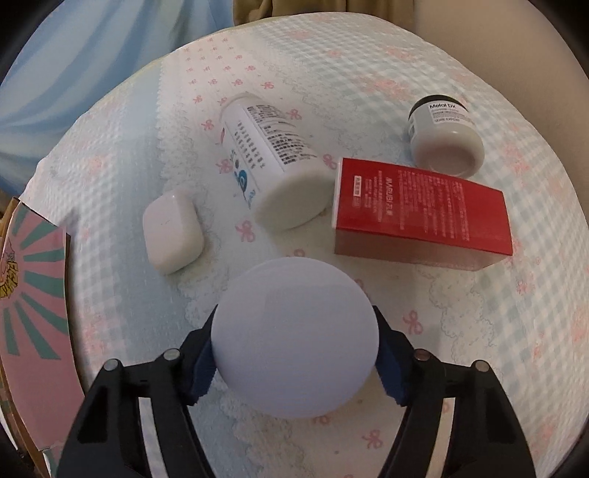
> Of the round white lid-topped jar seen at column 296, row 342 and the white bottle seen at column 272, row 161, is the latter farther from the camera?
Yes
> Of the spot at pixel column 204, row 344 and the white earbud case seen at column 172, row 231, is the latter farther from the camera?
Yes
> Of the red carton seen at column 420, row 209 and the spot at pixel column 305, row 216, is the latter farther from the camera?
Yes
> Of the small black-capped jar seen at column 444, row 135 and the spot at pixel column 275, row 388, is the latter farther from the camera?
No
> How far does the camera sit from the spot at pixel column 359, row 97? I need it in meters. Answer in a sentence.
Along the camera's viewing axis, the spot at pixel column 359, row 97 is 0.171 m out.
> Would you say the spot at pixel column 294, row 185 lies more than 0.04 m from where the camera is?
Yes
